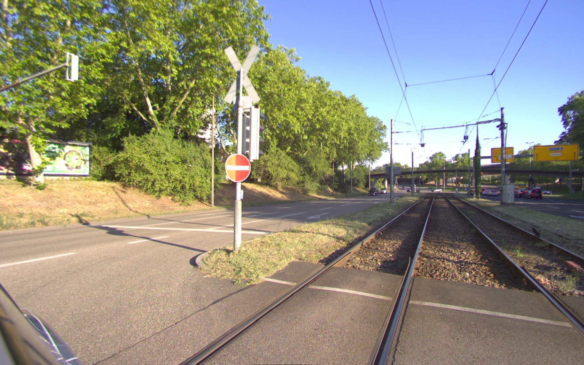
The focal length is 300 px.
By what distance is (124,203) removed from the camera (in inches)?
849

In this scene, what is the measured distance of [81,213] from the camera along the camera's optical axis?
1673 centimetres

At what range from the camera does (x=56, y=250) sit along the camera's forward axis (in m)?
8.02

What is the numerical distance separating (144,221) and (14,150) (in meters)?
14.1

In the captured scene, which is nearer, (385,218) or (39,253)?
(39,253)

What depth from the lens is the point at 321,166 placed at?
50.6m

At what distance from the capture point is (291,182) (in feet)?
138

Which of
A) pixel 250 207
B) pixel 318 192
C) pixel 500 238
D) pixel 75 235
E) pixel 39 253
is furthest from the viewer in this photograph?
pixel 318 192

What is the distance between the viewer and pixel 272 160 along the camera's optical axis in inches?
1637

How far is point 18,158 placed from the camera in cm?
2215

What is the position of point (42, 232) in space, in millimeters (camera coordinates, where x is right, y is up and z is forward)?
(-9854, -2000, 12213)

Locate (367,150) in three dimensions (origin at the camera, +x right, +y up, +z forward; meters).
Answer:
(18.97, 7.21, 71.94)

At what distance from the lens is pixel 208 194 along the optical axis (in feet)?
89.4

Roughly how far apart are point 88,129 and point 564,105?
87175 millimetres

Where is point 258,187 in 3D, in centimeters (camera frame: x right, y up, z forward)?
(-399, -82, 4127)

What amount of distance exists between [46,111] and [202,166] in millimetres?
11485

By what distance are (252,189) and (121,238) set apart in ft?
95.0

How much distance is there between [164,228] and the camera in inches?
506

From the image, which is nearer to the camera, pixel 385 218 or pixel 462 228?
pixel 462 228

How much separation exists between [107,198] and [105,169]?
7924 millimetres

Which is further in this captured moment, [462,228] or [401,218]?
[401,218]

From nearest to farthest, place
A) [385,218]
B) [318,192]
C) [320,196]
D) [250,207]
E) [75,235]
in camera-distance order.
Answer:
[75,235] → [385,218] → [250,207] → [320,196] → [318,192]

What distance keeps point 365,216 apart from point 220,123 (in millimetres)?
28043
